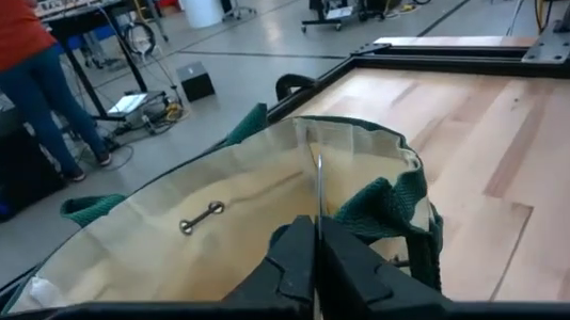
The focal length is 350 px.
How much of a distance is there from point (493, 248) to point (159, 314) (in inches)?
12.01

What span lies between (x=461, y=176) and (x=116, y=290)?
326 mm

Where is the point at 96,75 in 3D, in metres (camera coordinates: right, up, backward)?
(-2.535, 1.140, -4.633)

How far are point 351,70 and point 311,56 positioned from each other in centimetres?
297.6

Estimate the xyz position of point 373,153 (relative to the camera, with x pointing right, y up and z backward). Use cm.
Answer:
(4.4, 0.3, -17.5)

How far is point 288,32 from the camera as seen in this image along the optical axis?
4.426 metres

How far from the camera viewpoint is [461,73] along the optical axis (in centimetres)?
55.7

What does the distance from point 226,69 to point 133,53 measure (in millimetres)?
939

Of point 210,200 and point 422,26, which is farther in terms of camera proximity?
point 422,26

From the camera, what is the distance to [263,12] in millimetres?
5479

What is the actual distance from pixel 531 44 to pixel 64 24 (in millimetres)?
3038

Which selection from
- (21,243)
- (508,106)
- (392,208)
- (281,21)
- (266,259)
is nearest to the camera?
(266,259)

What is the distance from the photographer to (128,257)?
192mm

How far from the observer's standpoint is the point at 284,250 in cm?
8.0

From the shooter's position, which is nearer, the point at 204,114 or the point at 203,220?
the point at 203,220

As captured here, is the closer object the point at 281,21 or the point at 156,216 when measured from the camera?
the point at 156,216

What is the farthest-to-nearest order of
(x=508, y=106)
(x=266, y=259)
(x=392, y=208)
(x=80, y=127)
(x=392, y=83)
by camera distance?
(x=80, y=127)
(x=392, y=83)
(x=508, y=106)
(x=392, y=208)
(x=266, y=259)

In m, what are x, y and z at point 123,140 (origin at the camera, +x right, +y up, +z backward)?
(-1.351, 0.164, -2.871)

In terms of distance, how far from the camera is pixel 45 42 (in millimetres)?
2013

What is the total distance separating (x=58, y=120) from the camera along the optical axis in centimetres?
254.9

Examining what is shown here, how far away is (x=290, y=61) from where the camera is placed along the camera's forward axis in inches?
139.22

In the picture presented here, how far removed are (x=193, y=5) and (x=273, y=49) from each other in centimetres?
229.1

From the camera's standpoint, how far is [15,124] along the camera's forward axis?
2.140m
